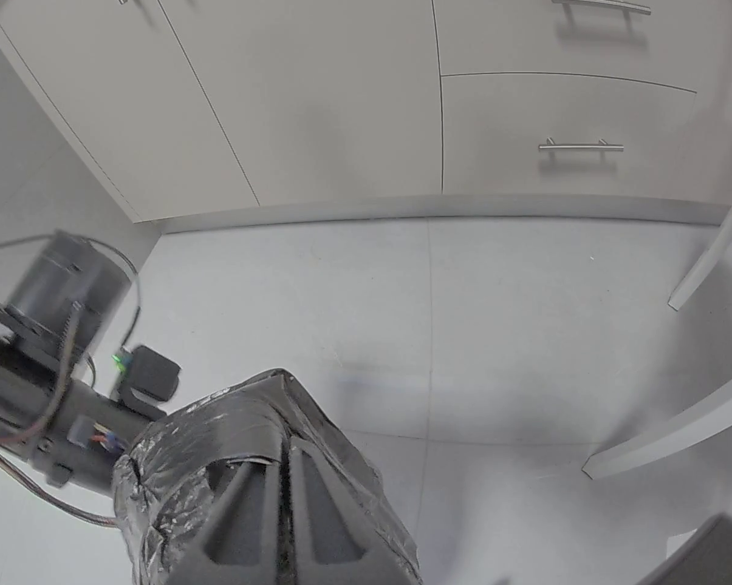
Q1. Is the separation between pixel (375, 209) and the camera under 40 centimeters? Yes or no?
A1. No.

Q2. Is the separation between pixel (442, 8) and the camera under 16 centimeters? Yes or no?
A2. No.

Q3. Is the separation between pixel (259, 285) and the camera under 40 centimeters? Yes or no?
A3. No.

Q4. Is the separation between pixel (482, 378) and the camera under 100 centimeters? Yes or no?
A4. Yes.

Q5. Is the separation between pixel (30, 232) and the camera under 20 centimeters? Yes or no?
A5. No.

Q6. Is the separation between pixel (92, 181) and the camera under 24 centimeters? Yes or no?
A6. No.

